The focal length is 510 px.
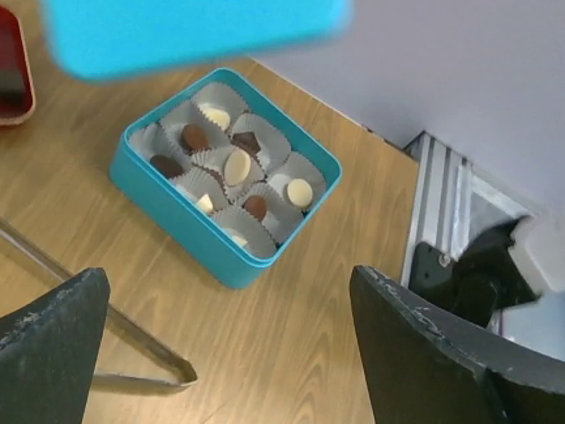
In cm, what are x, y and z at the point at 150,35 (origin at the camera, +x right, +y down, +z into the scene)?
(-7.9, -10.5, 30.0)

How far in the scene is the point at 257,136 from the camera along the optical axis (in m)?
0.582

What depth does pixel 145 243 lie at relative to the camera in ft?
1.551

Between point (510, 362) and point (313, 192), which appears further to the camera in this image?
point (313, 192)

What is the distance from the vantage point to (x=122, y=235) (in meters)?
0.465

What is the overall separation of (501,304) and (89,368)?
0.446 metres

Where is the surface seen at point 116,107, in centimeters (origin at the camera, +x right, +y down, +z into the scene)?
(-18.1, -11.4, 54.1)

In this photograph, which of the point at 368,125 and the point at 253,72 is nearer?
the point at 253,72

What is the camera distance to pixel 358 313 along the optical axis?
146 mm

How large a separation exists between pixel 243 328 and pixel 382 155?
13.77 inches

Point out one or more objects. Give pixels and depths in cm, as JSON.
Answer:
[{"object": "box", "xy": [176, 222], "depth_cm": 47.2}, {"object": "chocolate", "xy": [231, 163], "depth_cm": 53.0}]

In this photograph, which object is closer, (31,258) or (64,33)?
(64,33)

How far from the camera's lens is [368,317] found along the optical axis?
0.441 ft

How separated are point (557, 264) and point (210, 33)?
0.344 m

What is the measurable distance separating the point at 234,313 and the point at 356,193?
25.0 cm

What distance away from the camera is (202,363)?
439 mm

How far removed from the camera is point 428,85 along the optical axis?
2.380 feet

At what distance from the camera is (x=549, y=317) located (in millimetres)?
692
